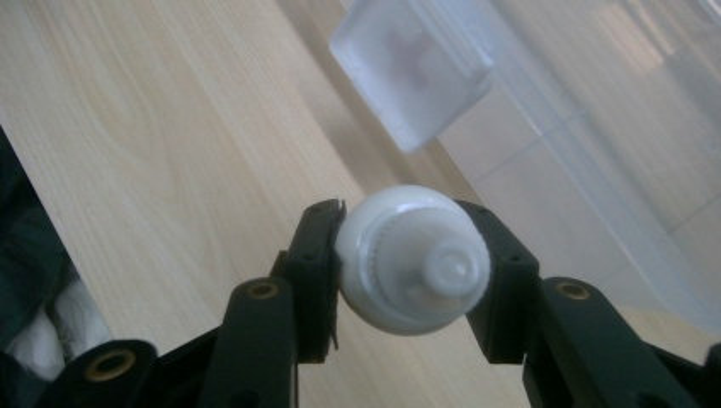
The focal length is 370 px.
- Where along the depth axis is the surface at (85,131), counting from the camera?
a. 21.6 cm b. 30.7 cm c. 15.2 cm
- a. 21.6 cm
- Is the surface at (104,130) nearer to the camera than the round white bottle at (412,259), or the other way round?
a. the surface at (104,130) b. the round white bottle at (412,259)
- b. the round white bottle at (412,259)
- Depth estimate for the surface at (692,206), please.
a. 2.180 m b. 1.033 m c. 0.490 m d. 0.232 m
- d. 0.232 m
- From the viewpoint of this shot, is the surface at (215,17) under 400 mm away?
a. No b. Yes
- b. Yes
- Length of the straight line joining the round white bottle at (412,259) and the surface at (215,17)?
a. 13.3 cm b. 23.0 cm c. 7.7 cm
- b. 23.0 cm
